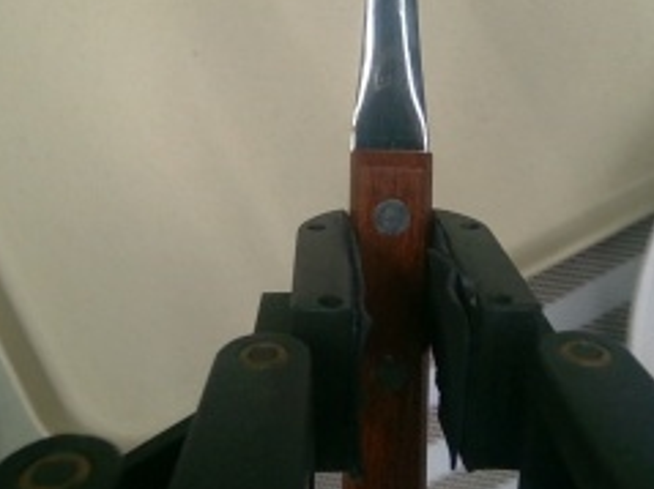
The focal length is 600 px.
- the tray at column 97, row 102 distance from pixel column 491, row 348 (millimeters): 179
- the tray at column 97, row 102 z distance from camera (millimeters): 208
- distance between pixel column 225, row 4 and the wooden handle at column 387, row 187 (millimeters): 141
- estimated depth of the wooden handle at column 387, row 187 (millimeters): 92
